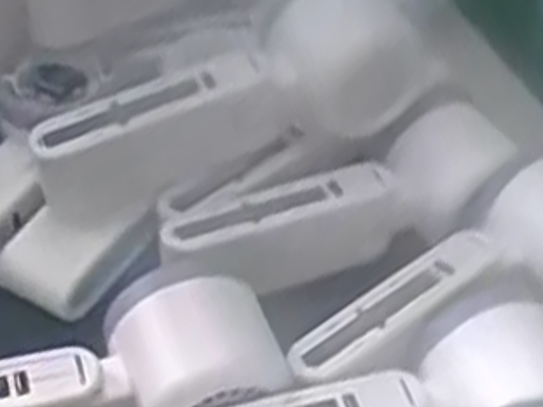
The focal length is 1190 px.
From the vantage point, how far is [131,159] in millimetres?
469

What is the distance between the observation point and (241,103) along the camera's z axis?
1.564 feet

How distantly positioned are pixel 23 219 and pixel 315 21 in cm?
14.1

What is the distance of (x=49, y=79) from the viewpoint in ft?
1.636

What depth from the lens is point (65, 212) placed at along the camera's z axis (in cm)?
47.1

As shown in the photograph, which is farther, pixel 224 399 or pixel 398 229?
pixel 398 229

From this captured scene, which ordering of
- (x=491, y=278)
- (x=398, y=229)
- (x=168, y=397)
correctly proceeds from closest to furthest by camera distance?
(x=168, y=397), (x=491, y=278), (x=398, y=229)

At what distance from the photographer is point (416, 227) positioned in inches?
19.85

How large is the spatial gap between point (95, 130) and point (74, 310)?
0.235ft

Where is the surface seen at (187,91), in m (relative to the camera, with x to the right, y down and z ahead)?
(-0.033, -0.044, 0.471)

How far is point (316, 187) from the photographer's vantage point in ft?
1.580

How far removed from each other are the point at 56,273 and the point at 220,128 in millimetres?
87

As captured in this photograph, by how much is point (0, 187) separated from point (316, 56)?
13.7cm

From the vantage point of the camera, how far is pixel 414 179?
49.4 cm

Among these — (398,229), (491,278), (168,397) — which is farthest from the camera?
(398,229)

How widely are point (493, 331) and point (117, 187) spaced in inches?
6.20

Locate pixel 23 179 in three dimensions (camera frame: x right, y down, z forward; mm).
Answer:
(-100, -10, 482)

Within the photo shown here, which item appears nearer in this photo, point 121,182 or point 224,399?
point 224,399

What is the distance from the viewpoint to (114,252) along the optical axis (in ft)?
1.558

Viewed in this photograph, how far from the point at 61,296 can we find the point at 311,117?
12.4 centimetres

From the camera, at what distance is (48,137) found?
0.445 m

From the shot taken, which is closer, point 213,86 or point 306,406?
point 306,406

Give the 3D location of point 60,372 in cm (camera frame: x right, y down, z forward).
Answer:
(-7.1, 5.7, 39.8)
